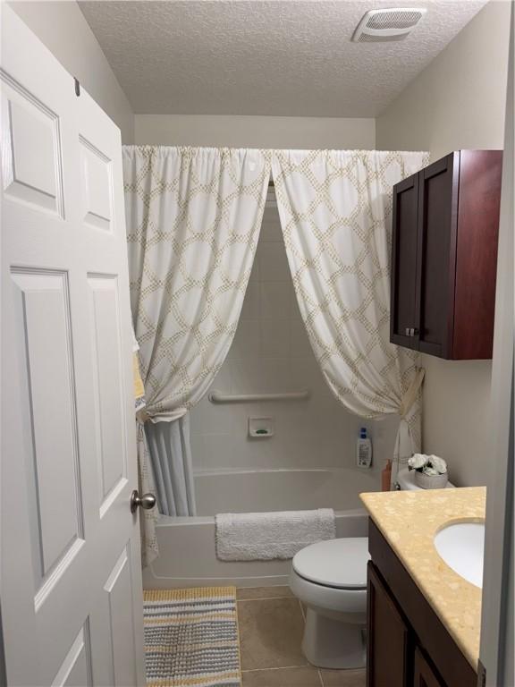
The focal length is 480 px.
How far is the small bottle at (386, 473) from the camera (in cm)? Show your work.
Edge pixels: (387, 459), (386, 491)
Actual size ≈ 16.5 cm
Size in pixels = √((387 - 386)² + (491 - 459)²) = 32 px
Depth = focal length × actual size / size in pixels = 480 × 16.5 / 32 = 247.5 cm
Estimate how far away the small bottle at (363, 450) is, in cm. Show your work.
Edge pixels: (364, 426), (364, 469)
Actual size ≈ 29.5 cm
Size in pixels = 469 - 426 = 43 px
Depth = focal length × actual size / size in pixels = 480 × 29.5 / 43 = 329.3 cm
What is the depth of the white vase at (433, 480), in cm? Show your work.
Edge pixels: (414, 480), (448, 481)
Actual size ≈ 13.9 cm
Size in pixels = √((448 - 414)² + (481 - 480)²) = 34 px
Depth = focal length × actual size / size in pixels = 480 × 13.9 / 34 = 196.2 cm
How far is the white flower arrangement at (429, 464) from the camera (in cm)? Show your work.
Edge pixels: (407, 462), (446, 466)
Actual size ≈ 16.6 cm
Size in pixels = √((446 - 407)² + (466 - 462)²) = 39 px
Depth = focal length × actual size / size in pixels = 480 × 16.6 / 39 = 204.3 cm
